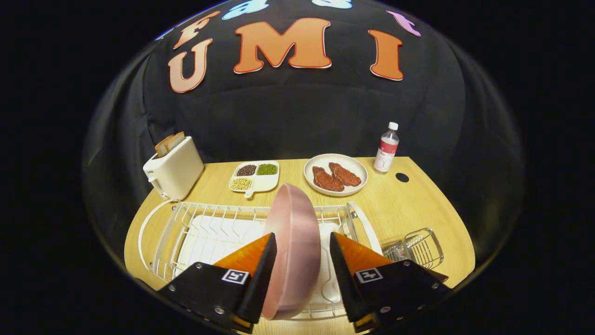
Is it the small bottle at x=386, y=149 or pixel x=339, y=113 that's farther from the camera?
pixel x=339, y=113
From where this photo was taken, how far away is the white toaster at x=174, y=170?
around 12.6 in
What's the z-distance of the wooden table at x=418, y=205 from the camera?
around 12.7 in
